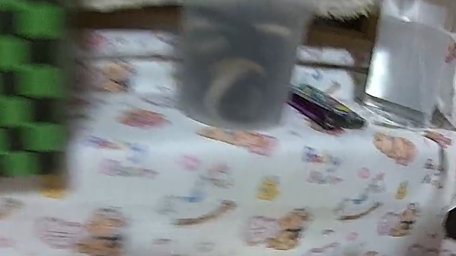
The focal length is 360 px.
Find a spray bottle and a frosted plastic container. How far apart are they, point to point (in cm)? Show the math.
Spray bottle: at (414, 38), depth ≈ 27.3 cm
Frosted plastic container: at (246, 22), depth ≈ 20.1 cm
Offset across the image ≈ 17.3 cm
Depth offset = 27.3 - 20.1 = 7.2 cm
Straight-line distance = √(offset across the image² + depth offset²) = √(17.3² + 7.2²) = 18.7 cm
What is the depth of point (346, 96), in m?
0.341
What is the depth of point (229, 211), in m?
0.236
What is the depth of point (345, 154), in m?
0.240
